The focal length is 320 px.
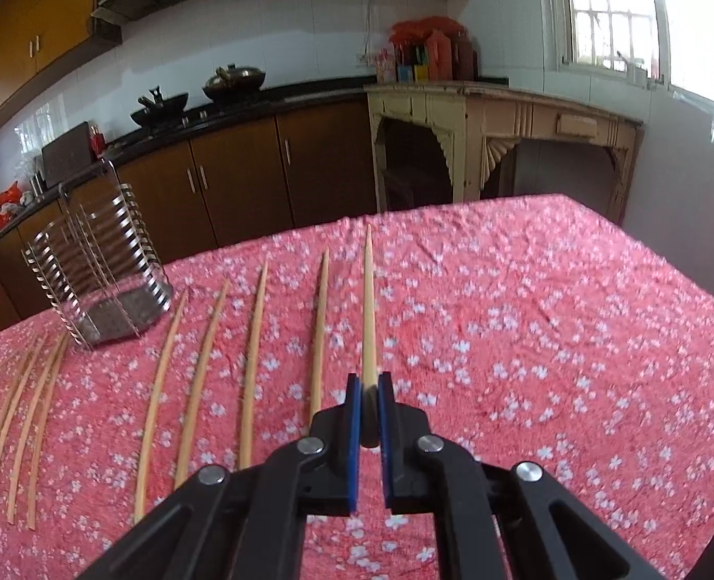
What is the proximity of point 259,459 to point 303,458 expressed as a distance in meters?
0.119

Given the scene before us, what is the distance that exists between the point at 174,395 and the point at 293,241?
23.6cm

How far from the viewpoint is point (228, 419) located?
7.49 inches

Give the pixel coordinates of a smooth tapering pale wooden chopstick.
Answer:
[368, 304]

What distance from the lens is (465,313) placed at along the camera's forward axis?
10.13 inches

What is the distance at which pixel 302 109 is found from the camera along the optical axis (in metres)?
1.177

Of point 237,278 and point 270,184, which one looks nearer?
point 237,278

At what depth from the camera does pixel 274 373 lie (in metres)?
0.222

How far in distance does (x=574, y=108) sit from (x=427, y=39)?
3.786ft

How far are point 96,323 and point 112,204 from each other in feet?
0.453

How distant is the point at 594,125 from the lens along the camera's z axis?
631mm

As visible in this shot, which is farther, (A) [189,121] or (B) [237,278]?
(A) [189,121]

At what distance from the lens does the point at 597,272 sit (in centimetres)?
29.0

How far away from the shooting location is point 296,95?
1.576 m

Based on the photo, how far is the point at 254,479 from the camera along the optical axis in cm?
6.9

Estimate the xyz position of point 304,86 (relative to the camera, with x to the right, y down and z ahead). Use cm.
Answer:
(-31.4, -117.5, 155.9)

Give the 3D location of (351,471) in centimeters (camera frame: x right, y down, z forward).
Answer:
(-0.2, 4.6, 7.1)

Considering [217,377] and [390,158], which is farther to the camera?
[390,158]
